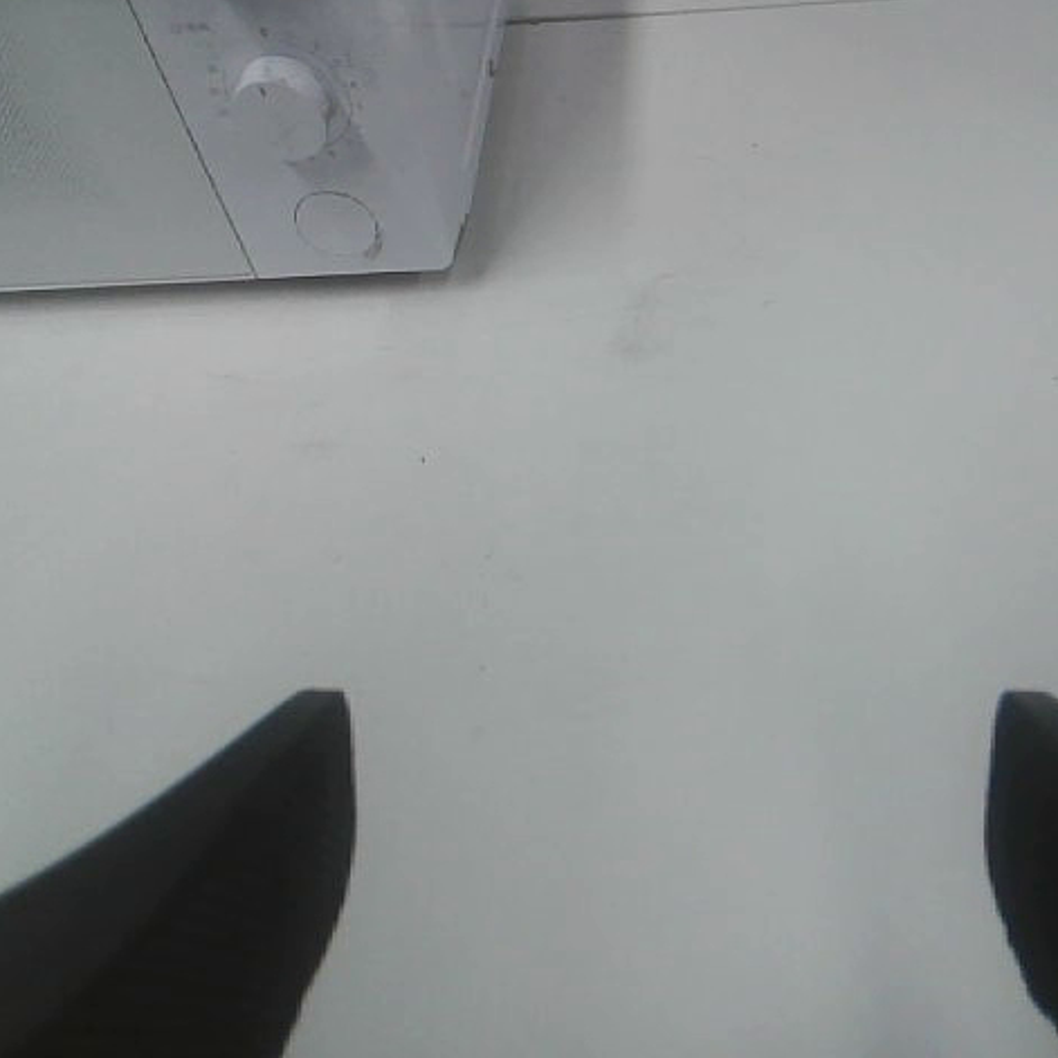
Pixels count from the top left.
1. Would the round button seen at (338, 225) make it through a 2in-wide passage? Answer yes or no.
yes
2. Calculate the distance from the round button seen at (338, 225) to the microwave seen at (162, 131). (in inches)
about 3.0in
3. Tell me the distance from the viewpoint to the microwave seen at (162, 131). (in inches)
about 18.2in
